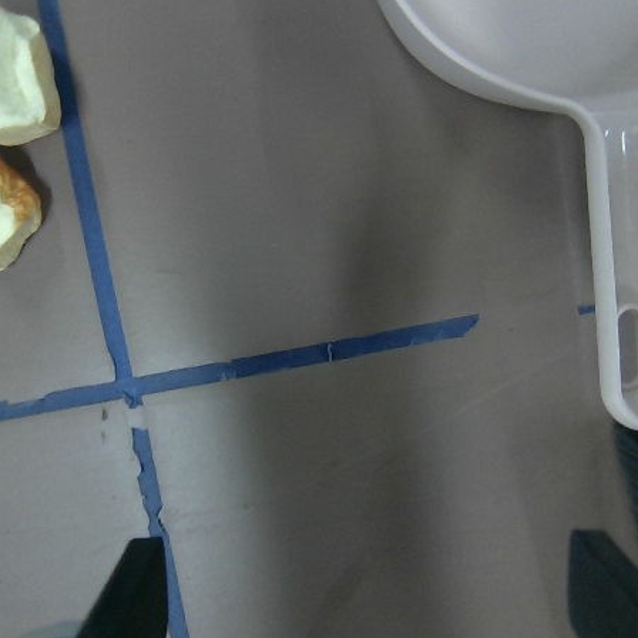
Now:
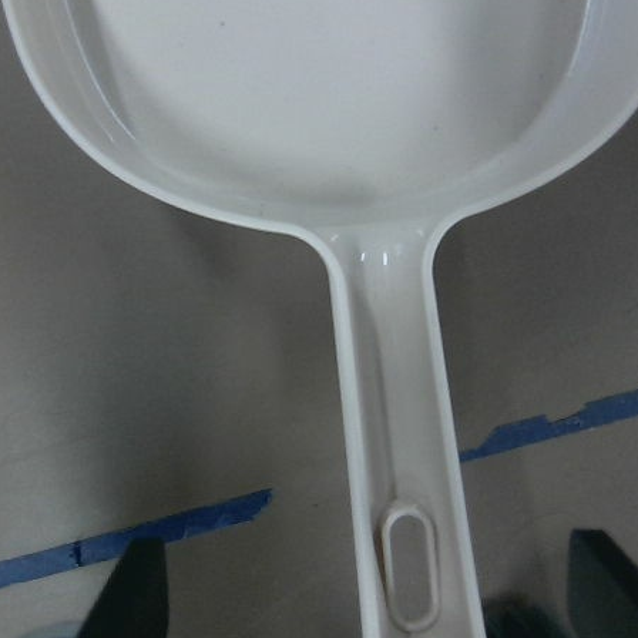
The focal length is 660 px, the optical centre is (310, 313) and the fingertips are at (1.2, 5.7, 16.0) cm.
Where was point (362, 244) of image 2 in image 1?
[607, 122]
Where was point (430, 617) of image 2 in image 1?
out of view
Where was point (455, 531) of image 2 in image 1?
out of view
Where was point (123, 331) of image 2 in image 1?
[379, 184]
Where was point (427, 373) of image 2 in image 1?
out of view
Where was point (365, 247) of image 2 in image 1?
[609, 125]
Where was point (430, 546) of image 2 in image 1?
out of view
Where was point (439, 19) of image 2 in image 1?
out of view
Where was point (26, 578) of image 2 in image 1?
[288, 366]
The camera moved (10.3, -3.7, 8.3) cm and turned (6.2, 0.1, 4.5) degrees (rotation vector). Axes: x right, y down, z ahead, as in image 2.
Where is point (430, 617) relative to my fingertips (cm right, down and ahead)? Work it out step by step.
In image 1: out of view, so can't triangulate
Depth by eye ≈ 17.9 cm
Right of the camera = (x - centre x) · depth / focal length = (430 - 310) · 17.9 / 660 = 3.3 cm
Down from the camera = (y - centre y) · depth / focal length = (617 - 313) · 17.9 / 660 = 8.2 cm
Offset = (right, down, depth) - fingertips = (3.3, 8.2, 17.9) - (1.2, 5.7, 16.0) = (2.1, 2.5, 1.9) cm
If I closed now, would that point be between the fingertips? no
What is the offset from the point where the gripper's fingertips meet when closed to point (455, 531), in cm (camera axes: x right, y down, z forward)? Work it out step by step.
In image 1: out of view, so can't triangulate
Depth by eye ≈ 17.8 cm
Right of the camera = (x - centre x) · depth / focal length = (455 - 310) · 17.8 / 660 = 3.9 cm
Down from the camera = (y - centre y) · depth / focal length = (531 - 313) · 17.8 / 660 = 5.9 cm
Offset = (right, down, depth) - fingertips = (3.9, 5.9, 17.8) - (1.2, 5.7, 16.0) = (2.7, 0.2, 1.8) cm
If I closed now, would that point be between the fingertips? no
